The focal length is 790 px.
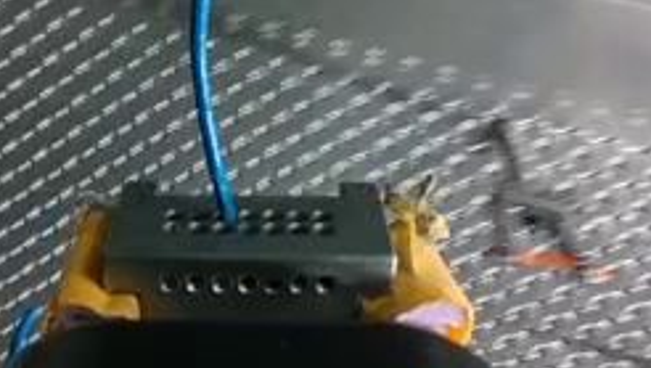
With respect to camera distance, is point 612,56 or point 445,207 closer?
point 612,56

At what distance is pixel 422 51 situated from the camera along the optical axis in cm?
43.9

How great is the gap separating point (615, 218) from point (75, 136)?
0.316m

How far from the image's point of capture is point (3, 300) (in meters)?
0.516

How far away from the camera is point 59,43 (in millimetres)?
458

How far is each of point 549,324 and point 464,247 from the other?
6.8 cm

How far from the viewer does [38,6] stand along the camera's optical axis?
17.83 inches

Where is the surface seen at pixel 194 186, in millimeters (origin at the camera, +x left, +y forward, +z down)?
(79, 478, 2)

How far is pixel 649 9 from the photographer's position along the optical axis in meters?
0.421

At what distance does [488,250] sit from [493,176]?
0.045 m

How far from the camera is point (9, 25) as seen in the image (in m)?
0.457

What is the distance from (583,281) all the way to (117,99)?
0.952ft

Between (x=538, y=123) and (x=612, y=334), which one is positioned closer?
(x=538, y=123)

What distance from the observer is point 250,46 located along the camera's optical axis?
0.447m

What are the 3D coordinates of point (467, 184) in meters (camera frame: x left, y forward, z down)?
(-0.080, 0.460, 0.000)

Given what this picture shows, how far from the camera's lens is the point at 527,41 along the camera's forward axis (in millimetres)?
432

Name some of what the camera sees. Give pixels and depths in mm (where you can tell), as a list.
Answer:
- blue cable [207, 35]
- perforated table [17, 104]: 472 mm
- grey connector [244, 223]
